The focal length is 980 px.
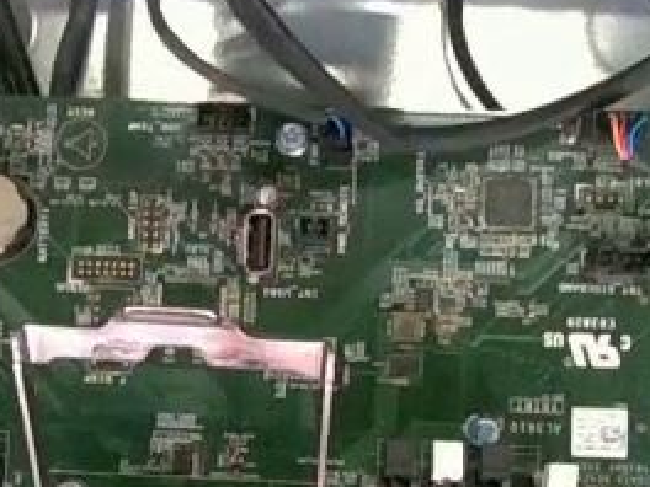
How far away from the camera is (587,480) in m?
0.224

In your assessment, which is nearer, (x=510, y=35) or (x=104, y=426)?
(x=104, y=426)

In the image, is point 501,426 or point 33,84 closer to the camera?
point 501,426

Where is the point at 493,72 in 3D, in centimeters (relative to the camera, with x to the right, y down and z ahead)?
(4.2, -4.2, 25.2)

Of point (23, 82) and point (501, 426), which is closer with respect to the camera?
point (501, 426)

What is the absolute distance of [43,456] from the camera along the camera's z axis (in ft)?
0.727

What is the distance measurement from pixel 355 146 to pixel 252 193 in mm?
27

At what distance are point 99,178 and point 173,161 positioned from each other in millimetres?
18

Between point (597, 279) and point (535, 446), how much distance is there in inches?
1.64

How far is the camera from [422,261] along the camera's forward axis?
23.2 centimetres

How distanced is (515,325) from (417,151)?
4.7 centimetres

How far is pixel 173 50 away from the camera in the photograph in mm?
239

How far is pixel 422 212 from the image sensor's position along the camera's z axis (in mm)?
234

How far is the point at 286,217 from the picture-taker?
0.233 meters

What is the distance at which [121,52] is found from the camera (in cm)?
25.3

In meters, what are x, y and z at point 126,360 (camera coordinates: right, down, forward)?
(-0.047, 0.028, 0.229)

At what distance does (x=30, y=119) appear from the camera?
23.5 centimetres

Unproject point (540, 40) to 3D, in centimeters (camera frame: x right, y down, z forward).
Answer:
(5.4, -5.1, 25.4)

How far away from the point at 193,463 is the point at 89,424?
0.085 feet

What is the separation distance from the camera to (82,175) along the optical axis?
23.3 centimetres

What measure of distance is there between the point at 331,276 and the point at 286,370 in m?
0.025
